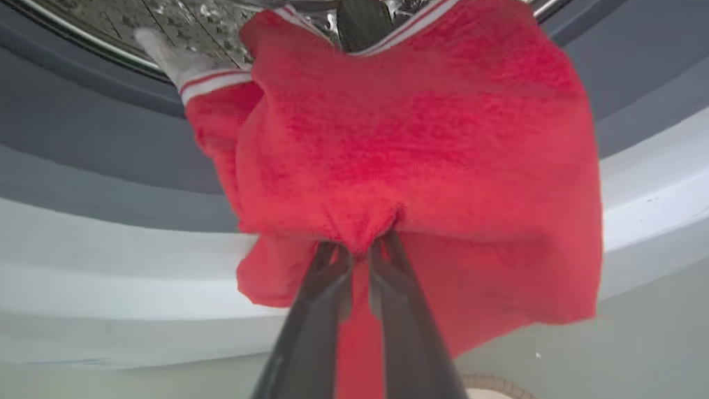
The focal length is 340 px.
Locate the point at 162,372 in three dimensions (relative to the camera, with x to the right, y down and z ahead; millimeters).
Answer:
(-240, 217, 432)

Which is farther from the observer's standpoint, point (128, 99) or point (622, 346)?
point (622, 346)

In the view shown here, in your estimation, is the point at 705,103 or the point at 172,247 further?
the point at 172,247

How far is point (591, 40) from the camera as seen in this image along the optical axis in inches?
6.68

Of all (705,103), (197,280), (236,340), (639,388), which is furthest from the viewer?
(639,388)

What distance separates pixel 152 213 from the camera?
164 millimetres

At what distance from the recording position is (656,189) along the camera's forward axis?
0.172m

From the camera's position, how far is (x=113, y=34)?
0.186 m

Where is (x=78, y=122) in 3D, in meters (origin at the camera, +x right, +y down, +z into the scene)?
(-0.110, -0.031, 0.138)

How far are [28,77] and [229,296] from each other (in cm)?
15.5

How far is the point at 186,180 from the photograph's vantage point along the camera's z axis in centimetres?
15.8

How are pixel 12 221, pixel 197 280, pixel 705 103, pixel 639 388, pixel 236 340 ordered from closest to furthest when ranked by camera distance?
pixel 705 103
pixel 12 221
pixel 197 280
pixel 236 340
pixel 639 388

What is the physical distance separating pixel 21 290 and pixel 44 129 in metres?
0.121

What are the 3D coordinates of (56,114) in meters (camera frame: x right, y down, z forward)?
(-0.114, -0.033, 0.132)

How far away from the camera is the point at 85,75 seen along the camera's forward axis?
157 millimetres

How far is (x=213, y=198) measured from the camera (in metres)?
0.165

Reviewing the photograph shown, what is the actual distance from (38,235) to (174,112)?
9.0cm

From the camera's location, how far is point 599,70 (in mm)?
160

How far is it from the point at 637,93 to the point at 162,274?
0.265 meters

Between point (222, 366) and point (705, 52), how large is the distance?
1.673ft

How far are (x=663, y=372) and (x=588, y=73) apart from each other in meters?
0.496

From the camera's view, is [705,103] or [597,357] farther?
[597,357]

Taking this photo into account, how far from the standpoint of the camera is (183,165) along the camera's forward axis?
0.534 feet
